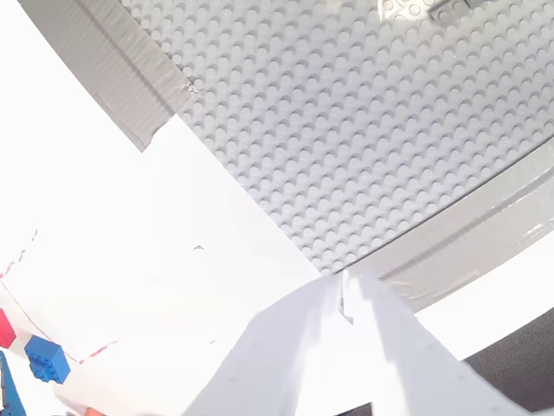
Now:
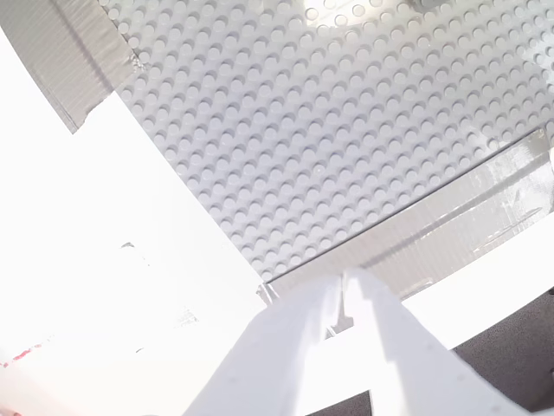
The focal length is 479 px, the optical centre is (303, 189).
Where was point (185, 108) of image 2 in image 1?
[240, 127]
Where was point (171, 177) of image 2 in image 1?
[234, 186]
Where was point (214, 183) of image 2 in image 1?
[272, 191]
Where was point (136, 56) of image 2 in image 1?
[191, 83]
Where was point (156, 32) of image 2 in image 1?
[206, 61]
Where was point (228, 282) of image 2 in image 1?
[292, 278]
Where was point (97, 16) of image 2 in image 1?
[151, 49]
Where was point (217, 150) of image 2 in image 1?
[273, 161]
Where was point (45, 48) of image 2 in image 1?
[107, 78]
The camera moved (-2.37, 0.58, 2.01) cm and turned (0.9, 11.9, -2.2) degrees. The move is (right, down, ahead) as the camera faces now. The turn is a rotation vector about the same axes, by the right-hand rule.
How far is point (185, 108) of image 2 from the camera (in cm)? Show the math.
Match in image 1: (240, 127)
Lens distortion: too large to triangulate
Estimated depth ~ 18.7 cm
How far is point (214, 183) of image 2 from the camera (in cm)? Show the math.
Match in image 1: (272, 191)
Lens distortion: small
Corrected for the turn = (272, 191) rotated by (-0.9, -11.9, 2.2) degrees = (169, 196)
Disparity in x = 169 - 214 = -45 px
Pixels from centre = 169 - 303 = -134 px
Depth = (focal length * move right - pixels from centre * move ahead) / disparity = (479 * (-2.37) - (-134) * 2.01) / (-45) = (-1135.23 - (-269.34)) / (-45) = -865.89 / (-45) = 19.2 cm
